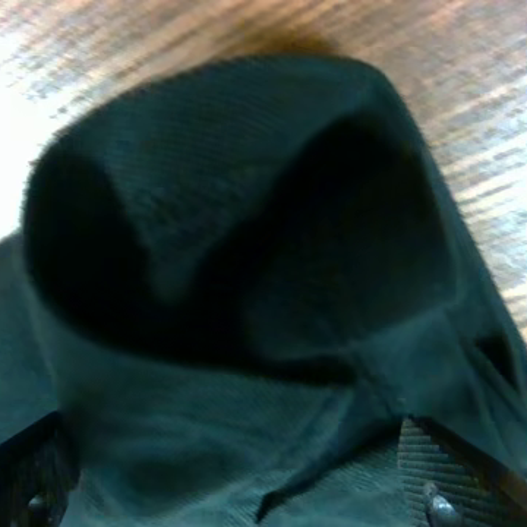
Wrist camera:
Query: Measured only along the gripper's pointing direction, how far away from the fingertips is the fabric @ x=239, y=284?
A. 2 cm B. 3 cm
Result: A.
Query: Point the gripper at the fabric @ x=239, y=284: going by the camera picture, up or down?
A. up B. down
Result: A.
